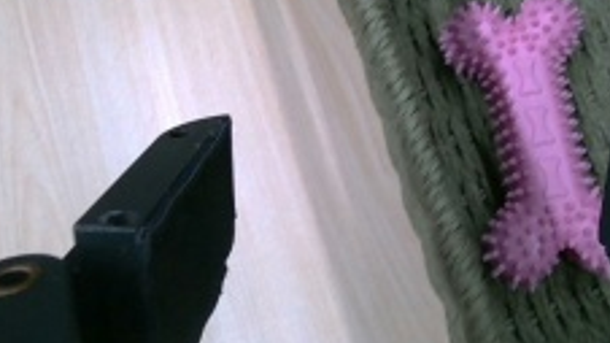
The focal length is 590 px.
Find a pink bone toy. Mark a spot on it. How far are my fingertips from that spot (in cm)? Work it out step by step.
Where the fingertips would meet: at (407, 144), depth ≈ 11.2 cm
Pink bone toy: at (538, 136), depth ≈ 22.6 cm
Forward = object depth - fingertip depth = 22.6 - 11.2 = 11.4 cm
Right of the fingertips ≈ 5.9 cm
Down from the fingertips ≈ 0.3 cm
Straight-line distance = √(forward² + right² + down²) = √(11.4² + 5.9² + 0.3²) = 12.8 cm
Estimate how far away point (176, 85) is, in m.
0.285
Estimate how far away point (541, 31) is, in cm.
23.7
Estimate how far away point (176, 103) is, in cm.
28.2
